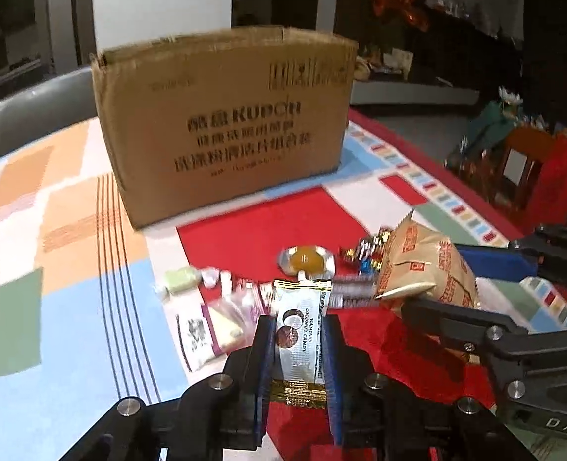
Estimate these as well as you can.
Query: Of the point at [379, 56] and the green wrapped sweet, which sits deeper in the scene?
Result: point at [379, 56]
